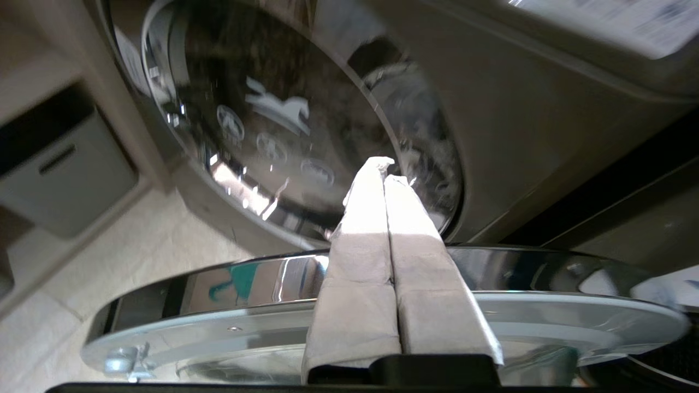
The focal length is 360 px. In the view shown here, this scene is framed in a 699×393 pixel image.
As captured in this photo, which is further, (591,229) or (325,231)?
(325,231)

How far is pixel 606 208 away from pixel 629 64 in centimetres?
17.7

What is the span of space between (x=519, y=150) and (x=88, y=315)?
104.5 centimetres

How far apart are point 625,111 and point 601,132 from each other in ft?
0.07

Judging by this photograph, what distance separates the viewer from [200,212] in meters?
0.93

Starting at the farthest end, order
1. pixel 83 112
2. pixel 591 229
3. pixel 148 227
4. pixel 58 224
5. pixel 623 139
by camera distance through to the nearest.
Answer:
pixel 148 227, pixel 58 224, pixel 83 112, pixel 591 229, pixel 623 139

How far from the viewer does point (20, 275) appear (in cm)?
87.1

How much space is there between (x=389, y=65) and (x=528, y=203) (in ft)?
0.65

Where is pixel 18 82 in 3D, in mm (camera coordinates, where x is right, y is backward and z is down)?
(-580, -624, -211)

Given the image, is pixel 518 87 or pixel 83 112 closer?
pixel 518 87

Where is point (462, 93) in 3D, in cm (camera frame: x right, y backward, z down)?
(9.2, -28.4, -8.7)

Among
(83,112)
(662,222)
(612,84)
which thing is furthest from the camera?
(83,112)

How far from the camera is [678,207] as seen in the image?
29.6 cm

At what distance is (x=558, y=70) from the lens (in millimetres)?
237

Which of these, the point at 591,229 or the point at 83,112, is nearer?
the point at 591,229

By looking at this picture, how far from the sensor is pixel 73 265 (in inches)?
36.99

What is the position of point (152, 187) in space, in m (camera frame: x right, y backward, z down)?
(-0.579, -1.046, -0.042)

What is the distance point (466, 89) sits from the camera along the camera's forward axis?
279mm

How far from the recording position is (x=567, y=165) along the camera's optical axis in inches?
11.80

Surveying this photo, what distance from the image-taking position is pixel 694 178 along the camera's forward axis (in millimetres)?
275

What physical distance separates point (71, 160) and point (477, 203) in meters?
0.87

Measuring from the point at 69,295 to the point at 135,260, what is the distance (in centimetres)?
16.7

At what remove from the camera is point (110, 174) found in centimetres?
92.0
